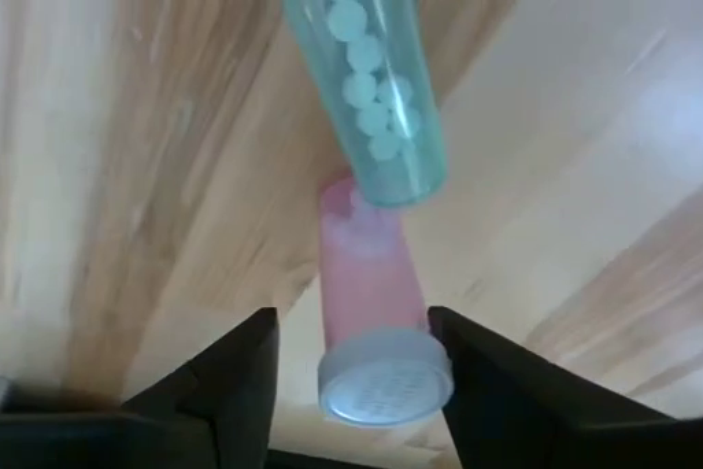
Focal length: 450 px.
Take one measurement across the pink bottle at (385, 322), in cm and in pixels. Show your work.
Actual span: about 5.1 cm
Opposite edges: (385, 210), (385, 425)
Span in the image = 425 - 210 = 215 px
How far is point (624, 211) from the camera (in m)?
0.138
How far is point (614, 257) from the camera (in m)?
0.151
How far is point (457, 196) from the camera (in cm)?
13.1
